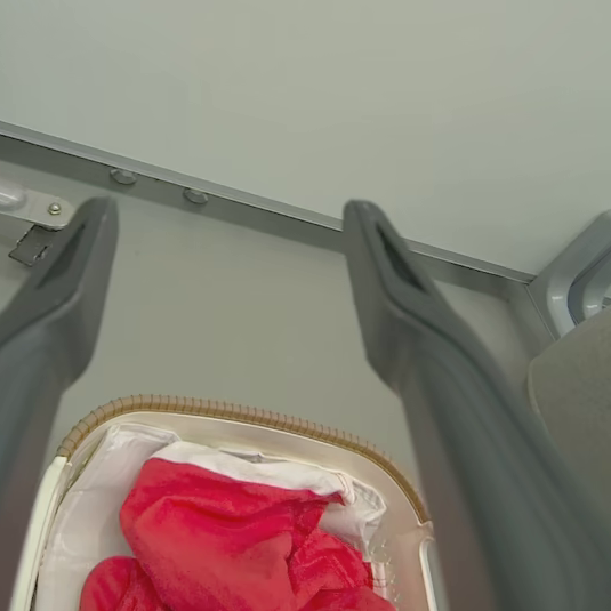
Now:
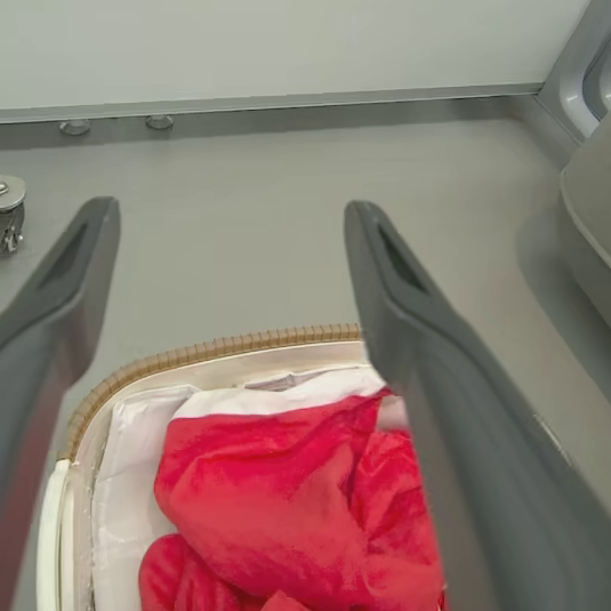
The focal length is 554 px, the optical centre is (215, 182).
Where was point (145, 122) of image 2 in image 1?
[183, 193]
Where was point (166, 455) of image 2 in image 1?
[137, 486]
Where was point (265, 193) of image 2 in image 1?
[270, 291]
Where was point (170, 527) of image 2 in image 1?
[125, 549]
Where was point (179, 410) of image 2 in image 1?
[160, 451]
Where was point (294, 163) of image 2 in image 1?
[301, 273]
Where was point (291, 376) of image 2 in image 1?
[259, 455]
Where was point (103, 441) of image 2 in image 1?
[90, 454]
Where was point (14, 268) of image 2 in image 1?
hidden
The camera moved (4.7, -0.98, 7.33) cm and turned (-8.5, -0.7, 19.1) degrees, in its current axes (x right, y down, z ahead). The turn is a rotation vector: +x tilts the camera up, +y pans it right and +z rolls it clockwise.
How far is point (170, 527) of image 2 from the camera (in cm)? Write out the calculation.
In image 1: (125, 549)
Lens distortion: too large to triangulate
Estimated depth ≈ 36.5 cm
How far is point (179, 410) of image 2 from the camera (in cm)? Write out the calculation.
In image 1: (160, 451)
Lens distortion: small
With the camera's turn undone = (160, 451) rotated by (8.5, 0.7, -19.1) degrees = (242, 359)
Disparity in x = 242 - 179 = 63 px
Pixels from centre = 242 - 215 = 27 px
Depth = (focal length · move right - pixels from centre · move ahead) / disparity = (554 · 4.7 - 27 · 7.33) / 63 = (2603.8 - 197.91) / 63 = 2405.89 / 63 = 38.2 cm
